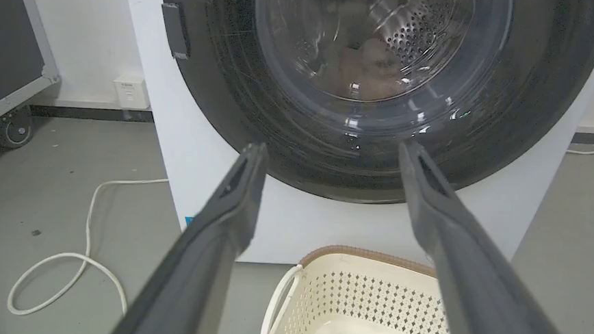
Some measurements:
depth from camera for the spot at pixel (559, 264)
666 mm

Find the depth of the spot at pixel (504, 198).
514 mm

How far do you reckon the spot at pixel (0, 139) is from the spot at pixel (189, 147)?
889 mm

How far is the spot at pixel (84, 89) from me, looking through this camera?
1142 mm

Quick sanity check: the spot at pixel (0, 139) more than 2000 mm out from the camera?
no

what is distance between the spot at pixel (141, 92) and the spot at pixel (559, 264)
1210 mm

